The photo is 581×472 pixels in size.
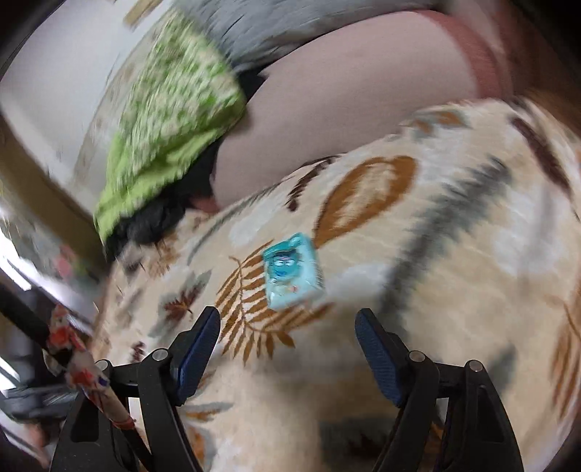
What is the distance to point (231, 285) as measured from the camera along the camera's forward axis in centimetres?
29.2

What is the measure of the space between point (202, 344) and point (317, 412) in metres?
0.119

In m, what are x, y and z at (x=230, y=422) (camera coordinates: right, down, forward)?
(-0.058, 0.174, 0.172)

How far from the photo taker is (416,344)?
0.134 meters

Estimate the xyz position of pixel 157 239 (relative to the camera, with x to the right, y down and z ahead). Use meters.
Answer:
(-0.351, -0.032, 0.532)

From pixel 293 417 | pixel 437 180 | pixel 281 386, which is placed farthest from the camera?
pixel 437 180

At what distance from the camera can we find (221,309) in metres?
0.275

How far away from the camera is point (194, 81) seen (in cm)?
30.4

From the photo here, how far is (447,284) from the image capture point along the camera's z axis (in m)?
0.141

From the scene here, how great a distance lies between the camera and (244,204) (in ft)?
1.368

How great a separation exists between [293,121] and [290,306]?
31.9 centimetres

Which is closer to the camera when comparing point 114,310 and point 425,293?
point 425,293

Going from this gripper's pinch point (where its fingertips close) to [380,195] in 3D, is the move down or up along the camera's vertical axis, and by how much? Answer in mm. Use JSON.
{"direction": "up", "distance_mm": 102}

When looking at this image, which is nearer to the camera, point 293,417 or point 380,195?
point 293,417

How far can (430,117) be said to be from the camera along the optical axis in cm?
25.9

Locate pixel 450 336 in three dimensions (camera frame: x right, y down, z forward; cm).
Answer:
(11.7, 6.1, 12.0)

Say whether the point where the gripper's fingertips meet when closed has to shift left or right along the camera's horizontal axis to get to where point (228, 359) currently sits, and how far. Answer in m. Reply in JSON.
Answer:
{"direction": "left", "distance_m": 0.066}

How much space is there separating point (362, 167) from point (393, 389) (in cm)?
28.7

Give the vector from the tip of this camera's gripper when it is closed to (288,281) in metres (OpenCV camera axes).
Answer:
(0.000, -0.007, 0.090)

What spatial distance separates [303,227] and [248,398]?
20.8 centimetres

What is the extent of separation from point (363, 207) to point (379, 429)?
223mm

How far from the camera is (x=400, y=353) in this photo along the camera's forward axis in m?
0.076

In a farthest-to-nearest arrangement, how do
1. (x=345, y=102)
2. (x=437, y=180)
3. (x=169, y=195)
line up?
1. (x=169, y=195)
2. (x=345, y=102)
3. (x=437, y=180)

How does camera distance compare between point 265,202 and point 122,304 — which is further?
point 122,304

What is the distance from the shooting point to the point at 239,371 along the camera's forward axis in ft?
0.676

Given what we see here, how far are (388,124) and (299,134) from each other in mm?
165

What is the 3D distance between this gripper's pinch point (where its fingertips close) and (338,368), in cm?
7.6
